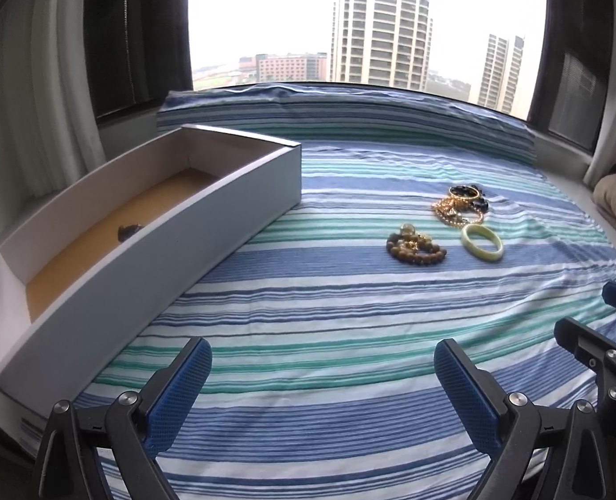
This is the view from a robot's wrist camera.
Input: What depth does the camera see the long white box at 146,240 at?
Output: Around 23 cm.
Input: Tell me the distance between the striped bedspread at 324,307 and the long white box at 146,240.
Output: Around 20 cm.
Input: Which is closer to where the photo was taken from, point 232,307 or point 549,203?
Output: Point 232,307.
Input: Estimate depth: point 247,159.
Output: Around 44 cm.
Input: Say the depth of the striped bedspread at 324,307.
Output: Around 29 cm.
Input: Can you tell how far point 327,409 is from the camera?
Output: Around 21 cm.
